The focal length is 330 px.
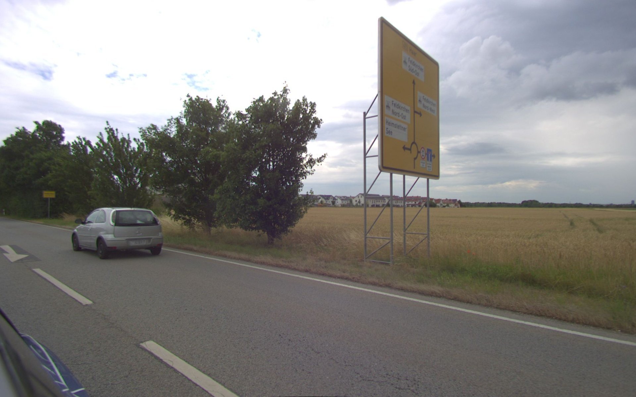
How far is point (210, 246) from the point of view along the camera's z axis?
11.2 metres

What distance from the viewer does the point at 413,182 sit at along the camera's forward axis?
9.87 m

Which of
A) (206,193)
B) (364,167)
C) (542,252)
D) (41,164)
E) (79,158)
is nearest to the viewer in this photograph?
(364,167)

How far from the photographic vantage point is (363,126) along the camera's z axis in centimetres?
845

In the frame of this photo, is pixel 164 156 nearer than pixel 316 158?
No

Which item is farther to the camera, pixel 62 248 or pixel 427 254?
pixel 62 248

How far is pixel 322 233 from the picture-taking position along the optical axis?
1599 centimetres

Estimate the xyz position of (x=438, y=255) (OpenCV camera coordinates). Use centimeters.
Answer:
(368, 166, 972)

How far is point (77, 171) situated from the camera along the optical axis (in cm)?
2734

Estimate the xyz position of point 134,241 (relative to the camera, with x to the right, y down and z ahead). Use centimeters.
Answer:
(-426, 101, 786)

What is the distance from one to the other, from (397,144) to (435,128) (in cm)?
249

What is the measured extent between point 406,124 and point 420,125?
33.7 inches

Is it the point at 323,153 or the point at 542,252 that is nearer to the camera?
the point at 542,252

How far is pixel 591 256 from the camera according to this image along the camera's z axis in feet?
27.6

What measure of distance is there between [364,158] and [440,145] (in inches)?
123

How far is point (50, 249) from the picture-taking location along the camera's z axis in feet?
36.1

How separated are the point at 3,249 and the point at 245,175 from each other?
27.2 feet

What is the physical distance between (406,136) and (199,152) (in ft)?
28.4

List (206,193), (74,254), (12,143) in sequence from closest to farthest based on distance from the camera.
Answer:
(74,254), (206,193), (12,143)

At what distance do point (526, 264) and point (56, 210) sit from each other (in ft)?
136

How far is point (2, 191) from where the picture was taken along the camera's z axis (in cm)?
4755

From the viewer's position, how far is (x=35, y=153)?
36719 mm

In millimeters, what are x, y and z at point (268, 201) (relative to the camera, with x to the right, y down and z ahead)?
(-1514, 153, 11344)
